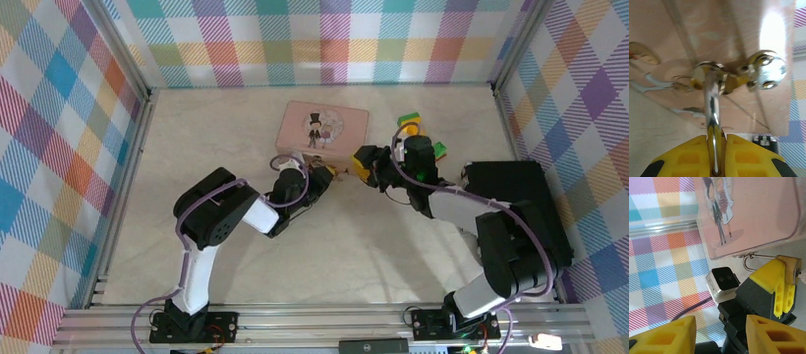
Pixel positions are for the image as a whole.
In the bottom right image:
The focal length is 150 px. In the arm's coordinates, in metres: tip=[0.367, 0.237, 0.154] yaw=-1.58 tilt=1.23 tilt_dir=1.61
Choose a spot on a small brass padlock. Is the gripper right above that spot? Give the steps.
Small brass padlock: pixel (791, 269)
Going straight down, the gripper lands at: (793, 301)
Error right in the image ≈ -0.042 m
Error up in the image ≈ -0.004 m
Image right, in the arm's axes = (cos(yaw), sin(yaw)) = (cos(-1.58), sin(-1.58)) = (-0.009, -1.000)
Image up, in the arm's axes = (-sin(yaw), cos(yaw)) = (1.000, -0.009)
Move = error right × image right + error up × image up = -0.042 × (-0.009, -1.000) + (-0.004) × (1.000, -0.009) = (-0.004, 0.042) m
Target = tip + move = (0.367, 0.237) + (-0.004, 0.042) = (0.363, 0.279) m
Distance to move = √((-0.004)² + 0.042²) = 0.042 m
Lined up (within 0.02 m)? 0.042 ≥ 0.02, so no
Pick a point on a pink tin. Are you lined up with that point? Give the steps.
Pink tin: pixel (750, 211)
Going straight down, the gripper lands at: (793, 301)
Error right in the image ≈ -0.068 m
Error up in the image ≈ 0.054 m
Image right, in the arm's axes = (cos(yaw), sin(yaw)) = (cos(-1.58), sin(-1.58)) = (-0.009, -1.000)
Image up, in the arm's axes = (-sin(yaw), cos(yaw)) = (1.000, -0.009)
Move = error right × image right + error up × image up = -0.068 × (-0.009, -1.000) + 0.054 × (1.000, -0.009) = (0.055, 0.068) m
Target = tip + move = (0.367, 0.237) + (0.055, 0.068) = (0.422, 0.305) m
Distance to move = √(0.055² + 0.068²) = 0.087 m
Lined up (within 0.02 m)? 0.087 ≥ 0.02, so no
